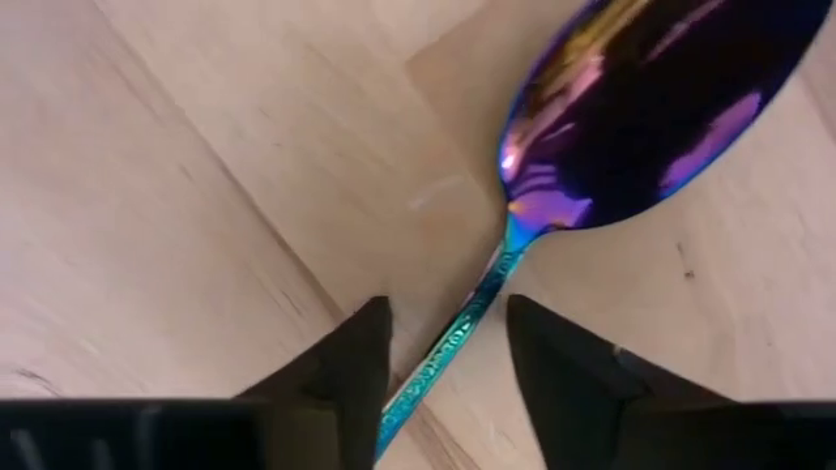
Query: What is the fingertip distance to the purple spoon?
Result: approximately 69 mm
